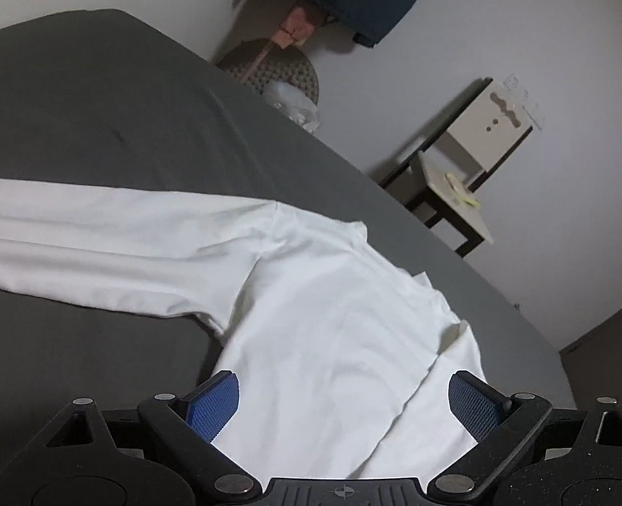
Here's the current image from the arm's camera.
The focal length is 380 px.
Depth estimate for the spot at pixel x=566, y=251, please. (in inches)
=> 77.8 in.
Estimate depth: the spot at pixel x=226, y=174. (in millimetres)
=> Roughly 459 mm from the viewpoint.
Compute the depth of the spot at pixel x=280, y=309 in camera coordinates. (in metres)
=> 0.369 m or so.
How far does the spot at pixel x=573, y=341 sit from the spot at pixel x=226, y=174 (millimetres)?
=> About 3018 mm.
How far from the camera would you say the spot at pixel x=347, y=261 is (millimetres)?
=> 500 mm, roughly.
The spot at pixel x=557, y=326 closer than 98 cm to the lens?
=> No
